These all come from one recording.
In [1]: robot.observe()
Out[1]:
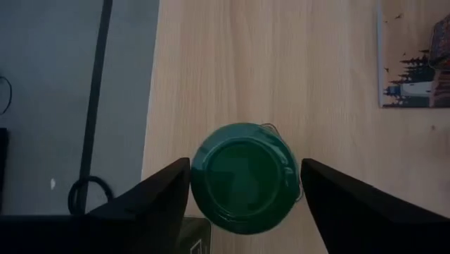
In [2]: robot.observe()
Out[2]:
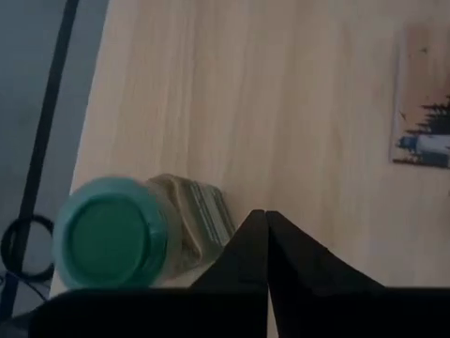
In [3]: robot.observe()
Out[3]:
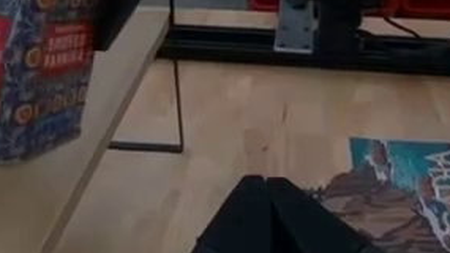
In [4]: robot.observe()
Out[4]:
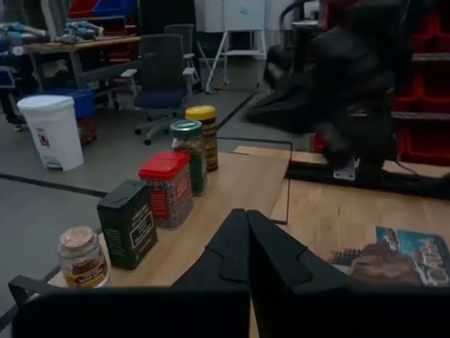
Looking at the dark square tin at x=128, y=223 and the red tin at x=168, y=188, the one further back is the red tin.
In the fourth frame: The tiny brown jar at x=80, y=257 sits 27.8 cm from the camera.
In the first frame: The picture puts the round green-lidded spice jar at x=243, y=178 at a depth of 9.7 cm.
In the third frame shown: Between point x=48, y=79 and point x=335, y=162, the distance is 33.8 cm.
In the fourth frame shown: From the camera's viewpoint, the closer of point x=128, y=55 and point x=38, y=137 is point x=38, y=137.
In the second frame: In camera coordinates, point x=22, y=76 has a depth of 148.1 cm.
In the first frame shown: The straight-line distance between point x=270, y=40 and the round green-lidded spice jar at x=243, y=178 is 15.3 cm.
